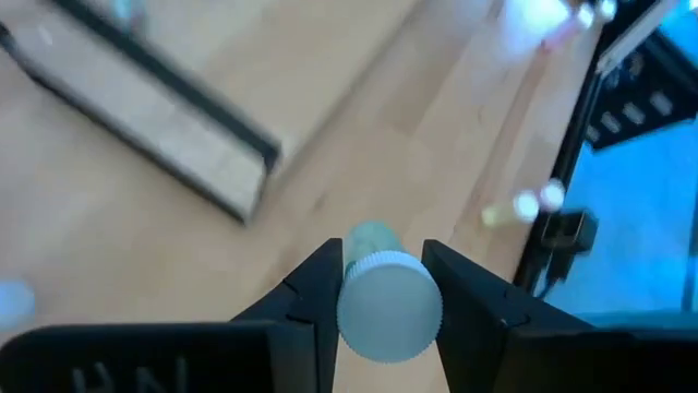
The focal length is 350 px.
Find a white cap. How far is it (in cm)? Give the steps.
Pixel: (388, 306)
Edge pixels: (389, 251), (389, 361)
Span in pixels = 361 - 251 = 110 px
Real span ≈ 2.7 cm
Depth = focal length * real span / span in pixels = 350 * 2.7 / 110 = 8.6 cm
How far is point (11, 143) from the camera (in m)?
0.263
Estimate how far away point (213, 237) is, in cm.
29.8
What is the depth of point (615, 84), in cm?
66.0
